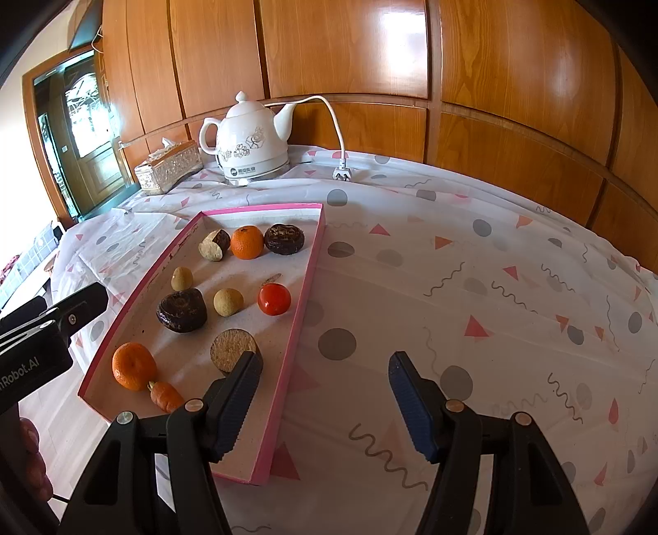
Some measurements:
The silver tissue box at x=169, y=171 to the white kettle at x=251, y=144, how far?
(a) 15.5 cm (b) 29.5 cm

(b)

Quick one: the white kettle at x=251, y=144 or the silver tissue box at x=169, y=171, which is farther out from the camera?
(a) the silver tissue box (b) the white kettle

(a)

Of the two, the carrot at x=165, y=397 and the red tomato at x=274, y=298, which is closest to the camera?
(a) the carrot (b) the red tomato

(a)

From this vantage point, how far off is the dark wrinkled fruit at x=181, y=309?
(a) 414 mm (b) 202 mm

(b)

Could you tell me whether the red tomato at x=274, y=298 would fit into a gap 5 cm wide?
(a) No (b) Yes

(b)

